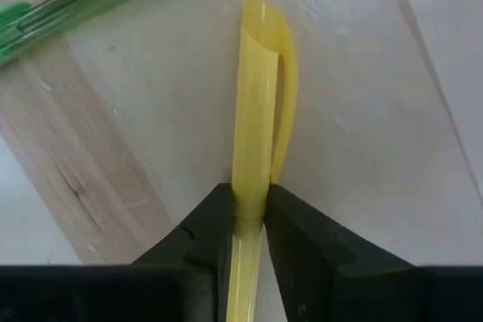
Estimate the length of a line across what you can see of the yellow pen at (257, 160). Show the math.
Real size ≈ 1.5 cm
Opposite edges: (233, 159), (283, 162)
Apparent size = √((283 − 233)² + (162 − 159)²) = 50 px
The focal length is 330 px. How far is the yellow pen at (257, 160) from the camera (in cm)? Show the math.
Depth = focal length × real size / apparent size = 330 × 1.5 / 50 = 9.9 cm
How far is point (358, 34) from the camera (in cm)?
8.9
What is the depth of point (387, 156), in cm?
9.7
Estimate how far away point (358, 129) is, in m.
0.096
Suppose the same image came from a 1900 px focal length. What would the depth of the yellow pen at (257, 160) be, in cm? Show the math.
Depth = focal length × real size / apparent size = 1900 × 1.5 / 50 = 57.0 cm
